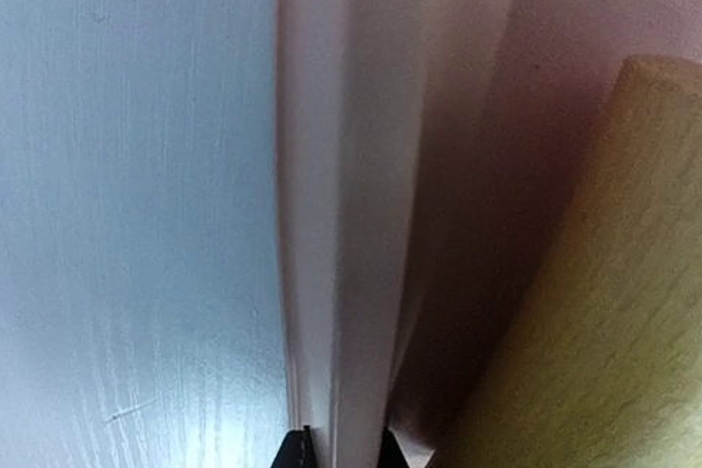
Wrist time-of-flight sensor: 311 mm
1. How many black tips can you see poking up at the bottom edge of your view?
Two
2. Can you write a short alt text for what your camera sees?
A close view of a tan, rounded, wood-like object beside a pale strip and a shiny bluish surface.
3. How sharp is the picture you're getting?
Rather soft and grainy
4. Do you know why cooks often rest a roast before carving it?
Resting lets the juices settle, so less runs out when the meat is cut.
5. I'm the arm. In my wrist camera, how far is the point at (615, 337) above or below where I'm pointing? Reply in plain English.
The up/down offset of the point at (615, 337) from the tool axis, in the gripper frame, is 5.1 centimetres up.
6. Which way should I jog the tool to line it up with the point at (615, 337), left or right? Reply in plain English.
From the hand's current position, the point at (615, 337) is to the right.
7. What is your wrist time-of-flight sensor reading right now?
311 mm
